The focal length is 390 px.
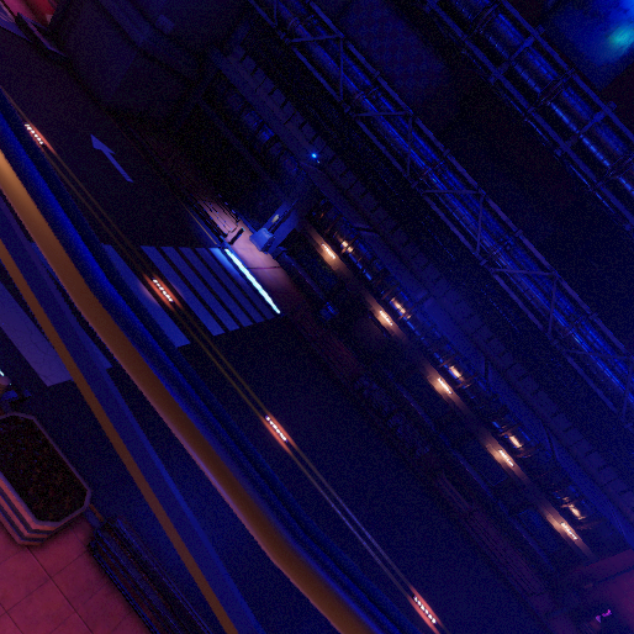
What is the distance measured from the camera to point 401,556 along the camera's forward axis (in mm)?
13830

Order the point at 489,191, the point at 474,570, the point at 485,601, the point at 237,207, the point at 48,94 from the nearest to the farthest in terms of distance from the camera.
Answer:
the point at 485,601, the point at 474,570, the point at 48,94, the point at 237,207, the point at 489,191

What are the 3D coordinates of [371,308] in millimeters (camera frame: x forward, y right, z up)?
(22534, 3194, 385)

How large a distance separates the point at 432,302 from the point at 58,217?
62.9 ft

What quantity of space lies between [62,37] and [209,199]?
35.9 ft

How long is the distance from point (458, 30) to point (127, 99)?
17585 millimetres

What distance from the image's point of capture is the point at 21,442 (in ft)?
23.4

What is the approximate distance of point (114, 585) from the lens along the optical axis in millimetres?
7276

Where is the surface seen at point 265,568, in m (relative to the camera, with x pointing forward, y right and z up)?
(9.84, -1.31, -6.51)

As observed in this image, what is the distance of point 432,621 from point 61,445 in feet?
41.9

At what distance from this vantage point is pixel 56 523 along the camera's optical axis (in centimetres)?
664

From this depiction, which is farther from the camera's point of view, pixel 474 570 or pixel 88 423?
pixel 474 570

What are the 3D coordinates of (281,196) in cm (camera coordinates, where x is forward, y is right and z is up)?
(2348, -196, 685)

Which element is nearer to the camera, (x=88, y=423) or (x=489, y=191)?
(x=88, y=423)

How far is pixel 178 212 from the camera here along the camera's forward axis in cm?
1997

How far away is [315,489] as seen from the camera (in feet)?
43.2

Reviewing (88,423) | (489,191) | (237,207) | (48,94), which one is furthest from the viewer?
(489,191)

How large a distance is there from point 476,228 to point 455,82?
422 inches

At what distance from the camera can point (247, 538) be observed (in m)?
10.1

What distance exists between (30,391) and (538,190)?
31948mm

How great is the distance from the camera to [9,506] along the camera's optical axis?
21.8 feet

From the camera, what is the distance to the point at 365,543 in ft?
42.7
